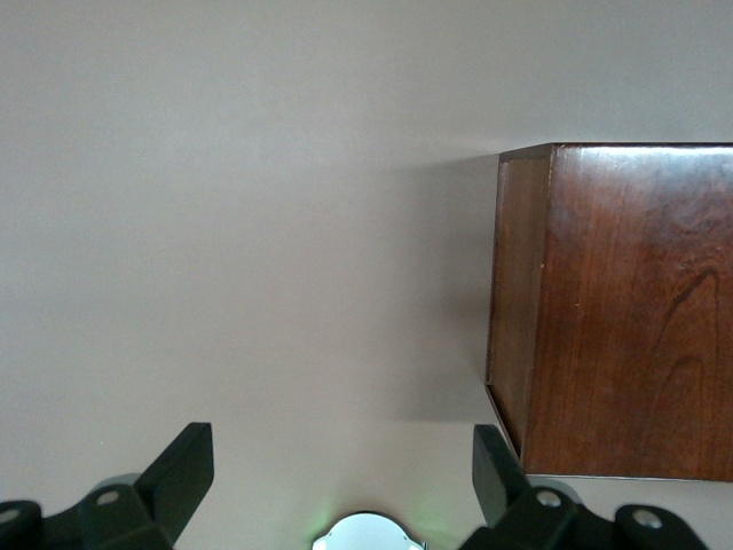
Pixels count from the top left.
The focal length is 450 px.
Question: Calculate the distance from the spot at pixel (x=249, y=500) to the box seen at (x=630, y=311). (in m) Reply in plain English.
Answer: Straight-line distance, the spot at pixel (x=249, y=500) to the box seen at (x=630, y=311): 0.658 m.

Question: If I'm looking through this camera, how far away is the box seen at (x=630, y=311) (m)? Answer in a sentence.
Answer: The z-distance from the camera to the box seen at (x=630, y=311) is 0.427 m.

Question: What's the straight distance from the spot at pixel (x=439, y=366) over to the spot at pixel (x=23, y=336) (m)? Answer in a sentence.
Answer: The distance of the spot at pixel (x=439, y=366) from the spot at pixel (x=23, y=336) is about 0.663 m.

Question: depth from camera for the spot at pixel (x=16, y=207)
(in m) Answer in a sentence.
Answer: The estimated depth of the spot at pixel (x=16, y=207) from the camera is 0.659 m.

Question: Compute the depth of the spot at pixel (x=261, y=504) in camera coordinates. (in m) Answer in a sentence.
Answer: The spot at pixel (x=261, y=504) has a depth from the camera of 0.751 m.

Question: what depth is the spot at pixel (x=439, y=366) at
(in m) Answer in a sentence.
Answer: The spot at pixel (x=439, y=366) appears at a camera distance of 0.677 m.

